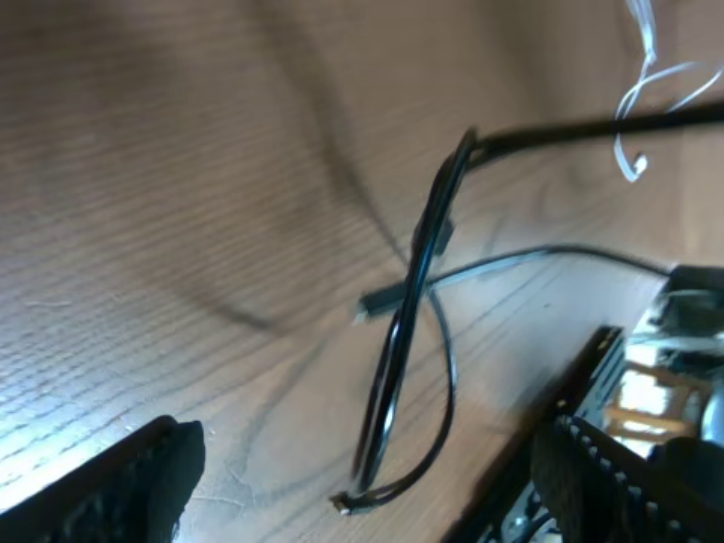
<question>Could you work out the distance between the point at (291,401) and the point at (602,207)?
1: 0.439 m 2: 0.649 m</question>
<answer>1</answer>
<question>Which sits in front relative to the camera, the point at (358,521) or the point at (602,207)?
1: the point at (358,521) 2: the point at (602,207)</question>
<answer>1</answer>
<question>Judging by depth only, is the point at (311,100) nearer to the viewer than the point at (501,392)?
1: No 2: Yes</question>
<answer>2</answer>
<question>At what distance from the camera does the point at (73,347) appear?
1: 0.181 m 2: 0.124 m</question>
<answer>1</answer>
